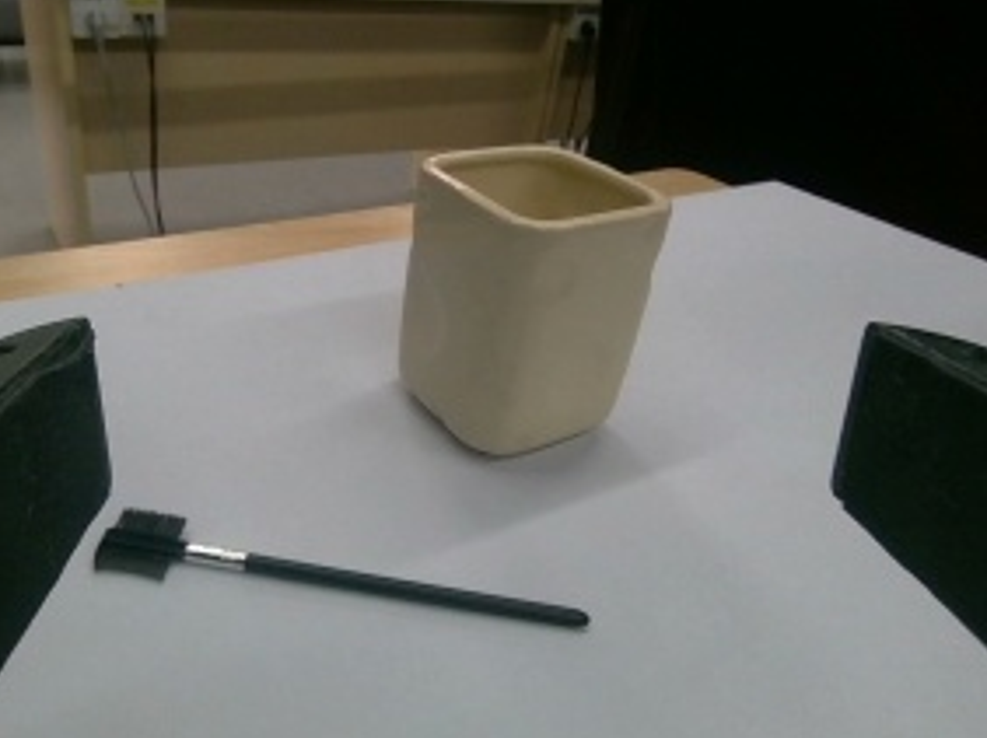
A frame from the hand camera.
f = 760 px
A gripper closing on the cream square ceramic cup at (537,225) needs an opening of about 9.7 cm.
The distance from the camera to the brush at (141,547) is 25.8 cm.
